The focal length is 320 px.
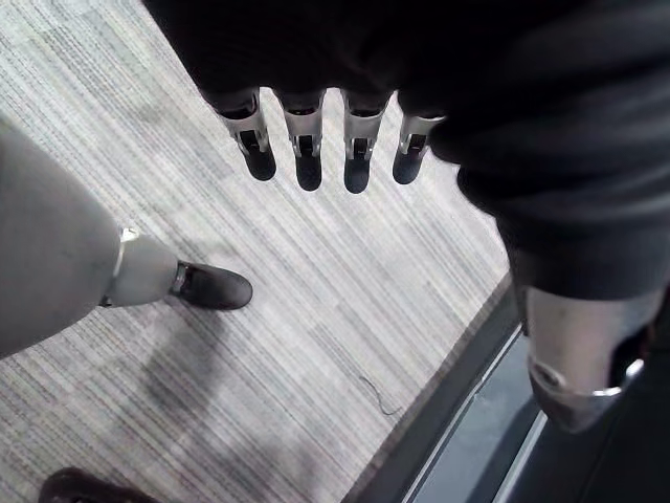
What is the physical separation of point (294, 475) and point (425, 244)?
0.498 meters

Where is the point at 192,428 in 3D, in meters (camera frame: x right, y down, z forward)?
(-0.242, 0.266, 0.503)

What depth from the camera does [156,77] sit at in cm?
53.7

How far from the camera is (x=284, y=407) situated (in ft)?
1.796

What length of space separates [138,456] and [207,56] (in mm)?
596

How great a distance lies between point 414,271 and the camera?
66.5 centimetres

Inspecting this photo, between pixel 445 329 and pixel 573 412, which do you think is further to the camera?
pixel 445 329

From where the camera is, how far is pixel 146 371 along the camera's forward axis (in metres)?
0.490

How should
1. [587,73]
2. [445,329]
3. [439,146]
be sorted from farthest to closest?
[445,329]
[439,146]
[587,73]

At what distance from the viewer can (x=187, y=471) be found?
0.498 meters

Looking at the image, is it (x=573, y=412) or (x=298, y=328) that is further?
(x=298, y=328)

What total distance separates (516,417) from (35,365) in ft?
2.471

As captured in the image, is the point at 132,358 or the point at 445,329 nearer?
the point at 132,358

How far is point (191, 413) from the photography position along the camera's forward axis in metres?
0.504

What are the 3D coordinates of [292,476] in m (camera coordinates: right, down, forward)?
(-0.088, 0.368, 0.541)

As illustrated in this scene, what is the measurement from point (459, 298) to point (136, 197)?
25.29 inches

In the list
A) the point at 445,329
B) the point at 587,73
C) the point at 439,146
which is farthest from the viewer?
the point at 445,329

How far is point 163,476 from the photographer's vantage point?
48.6 centimetres

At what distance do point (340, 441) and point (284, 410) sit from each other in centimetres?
12.3

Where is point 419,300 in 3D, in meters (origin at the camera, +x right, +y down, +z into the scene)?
(0.157, 0.083, 0.661)

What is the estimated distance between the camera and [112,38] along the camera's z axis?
521 millimetres

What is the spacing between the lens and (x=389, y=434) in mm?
604

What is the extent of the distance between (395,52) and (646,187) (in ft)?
0.163
